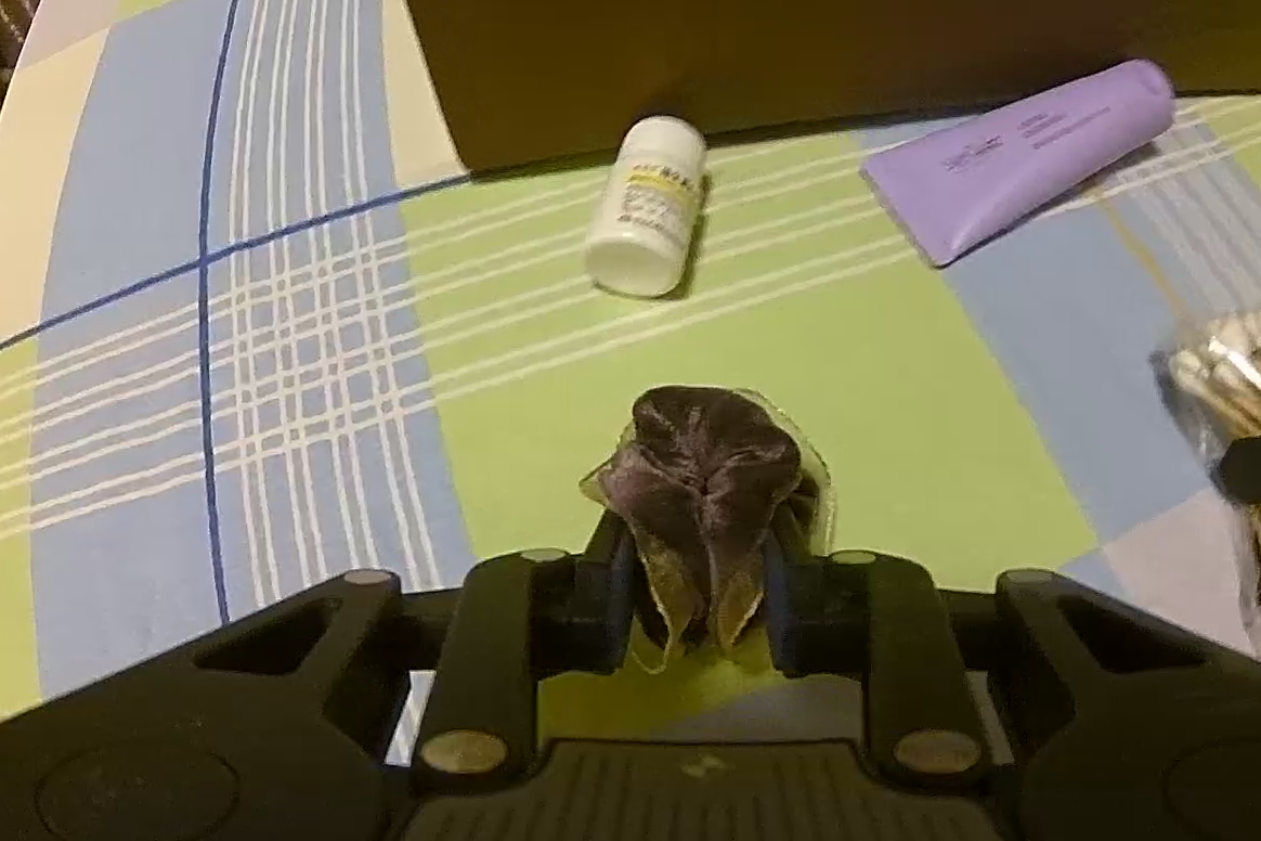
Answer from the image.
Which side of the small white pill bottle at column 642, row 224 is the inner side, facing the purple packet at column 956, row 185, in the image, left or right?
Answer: Right
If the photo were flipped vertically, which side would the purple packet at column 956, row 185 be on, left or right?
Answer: Right
